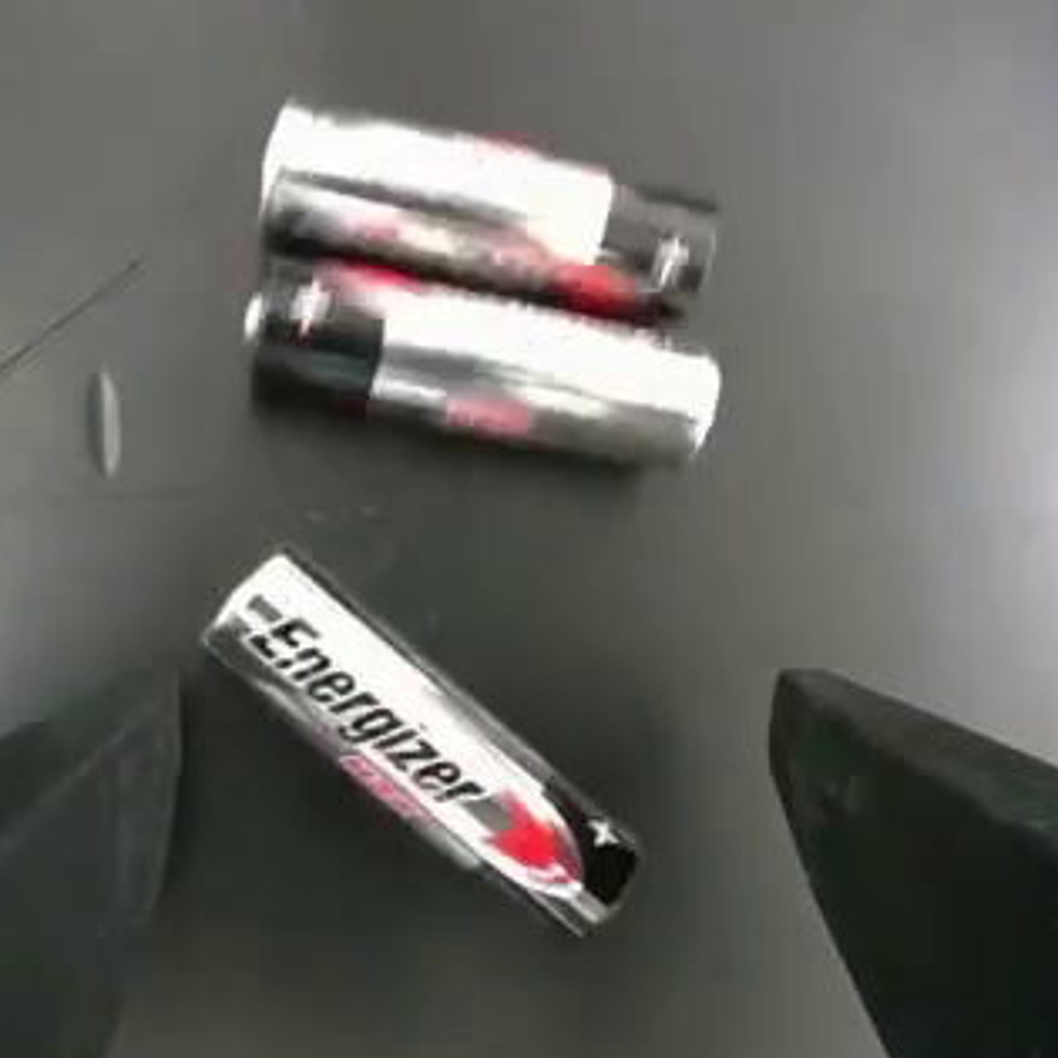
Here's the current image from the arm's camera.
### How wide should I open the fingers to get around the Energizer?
~1.4 cm

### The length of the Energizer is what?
~5.4 cm

